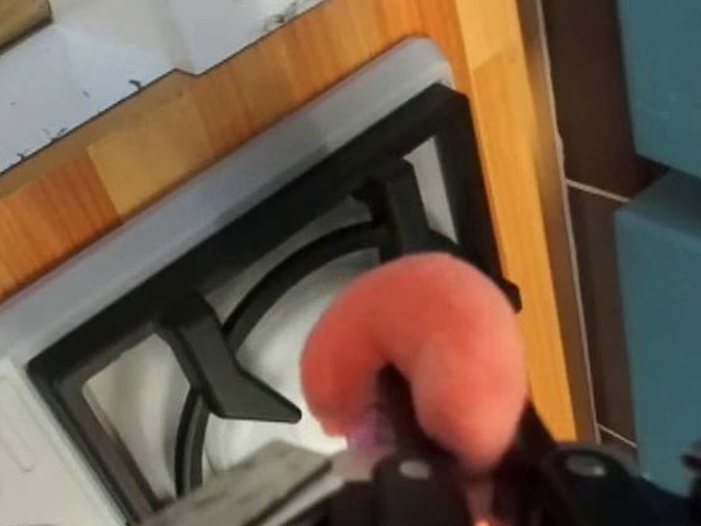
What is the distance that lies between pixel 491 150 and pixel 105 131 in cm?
12.7

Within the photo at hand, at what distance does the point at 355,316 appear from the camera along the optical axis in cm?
15.9

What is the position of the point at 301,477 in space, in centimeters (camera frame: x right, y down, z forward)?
(-0.7, 2.8, 12.0)

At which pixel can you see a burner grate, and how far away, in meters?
[220,365], 0.219 meters

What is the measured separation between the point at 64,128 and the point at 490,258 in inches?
5.13

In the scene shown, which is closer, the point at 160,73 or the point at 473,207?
the point at 160,73

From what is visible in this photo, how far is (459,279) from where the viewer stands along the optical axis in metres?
0.151

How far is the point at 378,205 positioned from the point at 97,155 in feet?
0.240

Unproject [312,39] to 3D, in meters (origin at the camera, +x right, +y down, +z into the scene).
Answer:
(-0.010, -0.056, 0.238)

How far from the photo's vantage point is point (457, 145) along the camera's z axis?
25.7 cm

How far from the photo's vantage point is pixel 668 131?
25.8 centimetres

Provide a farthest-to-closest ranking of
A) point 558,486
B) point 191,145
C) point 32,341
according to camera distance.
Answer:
point 191,145 → point 32,341 → point 558,486

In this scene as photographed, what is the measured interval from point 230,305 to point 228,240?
1.7 cm

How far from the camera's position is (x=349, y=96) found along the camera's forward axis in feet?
0.796

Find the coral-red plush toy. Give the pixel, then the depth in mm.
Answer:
(439, 344), 144 mm

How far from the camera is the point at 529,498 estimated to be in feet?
0.435

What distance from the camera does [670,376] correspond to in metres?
0.320

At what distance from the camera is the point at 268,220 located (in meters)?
0.223

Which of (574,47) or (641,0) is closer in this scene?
(641,0)
